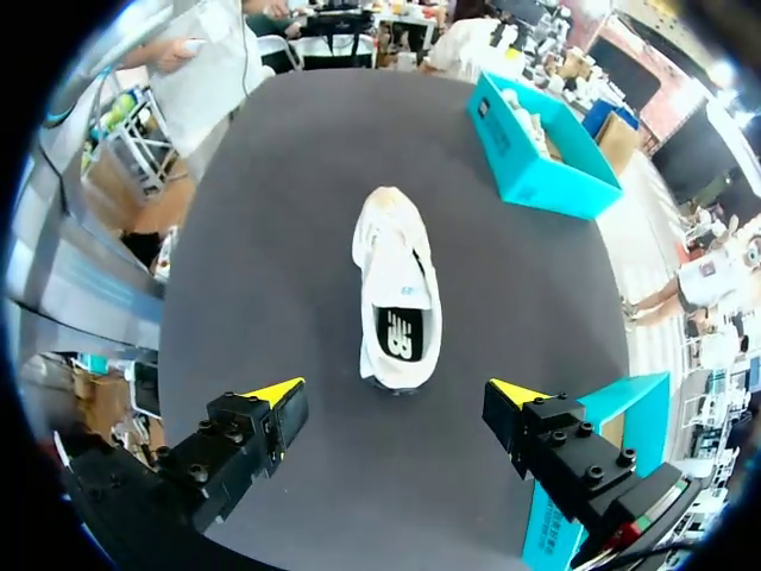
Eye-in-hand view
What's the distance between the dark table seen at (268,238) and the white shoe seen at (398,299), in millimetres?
My estimate is 252 mm.
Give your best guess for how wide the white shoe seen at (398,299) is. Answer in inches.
Something like 3.5 in.
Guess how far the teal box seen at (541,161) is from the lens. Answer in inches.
I'd say 12.9 in.
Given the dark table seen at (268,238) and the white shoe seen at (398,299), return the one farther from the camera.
The dark table sits farther back.
